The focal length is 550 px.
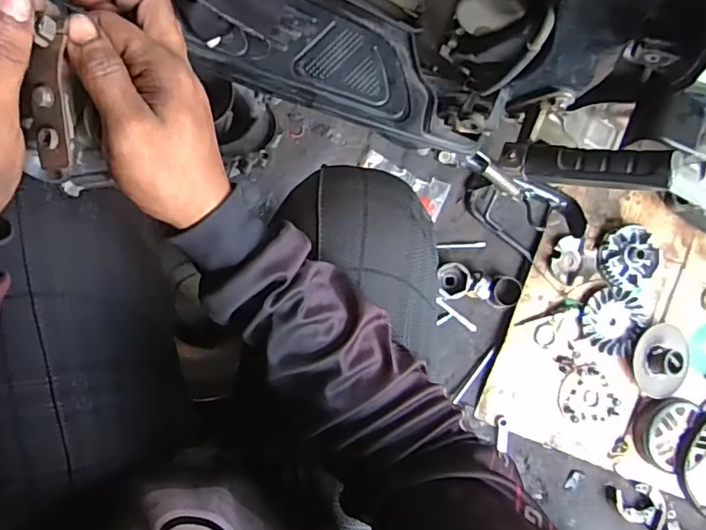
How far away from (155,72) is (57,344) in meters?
0.21

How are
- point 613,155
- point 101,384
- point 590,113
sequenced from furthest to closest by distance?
point 590,113 > point 613,155 > point 101,384

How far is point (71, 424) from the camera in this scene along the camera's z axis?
406 millimetres

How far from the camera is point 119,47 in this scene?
294 mm

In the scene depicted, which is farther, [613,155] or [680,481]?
[680,481]

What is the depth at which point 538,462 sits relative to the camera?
2.855 feet

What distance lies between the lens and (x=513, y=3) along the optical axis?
19.47 inches

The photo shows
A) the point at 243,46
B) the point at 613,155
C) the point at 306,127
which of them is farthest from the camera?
the point at 306,127

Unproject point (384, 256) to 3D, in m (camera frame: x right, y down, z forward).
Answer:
(0.023, -0.006, 0.422)

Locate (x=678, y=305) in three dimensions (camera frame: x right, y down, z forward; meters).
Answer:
(0.532, 0.069, 0.925)

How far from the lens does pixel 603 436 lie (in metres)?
0.88

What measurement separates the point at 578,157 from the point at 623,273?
45.5cm

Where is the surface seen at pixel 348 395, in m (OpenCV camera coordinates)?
(-0.004, 0.087, 0.358)

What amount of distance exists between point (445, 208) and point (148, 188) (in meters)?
0.63

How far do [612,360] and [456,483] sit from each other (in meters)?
0.63

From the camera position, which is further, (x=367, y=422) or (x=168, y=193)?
(x=367, y=422)

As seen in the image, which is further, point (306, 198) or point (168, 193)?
point (306, 198)

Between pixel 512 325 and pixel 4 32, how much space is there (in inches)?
30.23

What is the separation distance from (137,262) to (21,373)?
117mm

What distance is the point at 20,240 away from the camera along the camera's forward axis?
1.182 feet

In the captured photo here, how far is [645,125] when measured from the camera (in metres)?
0.51

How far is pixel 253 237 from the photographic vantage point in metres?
0.33

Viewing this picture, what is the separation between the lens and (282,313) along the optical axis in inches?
13.37
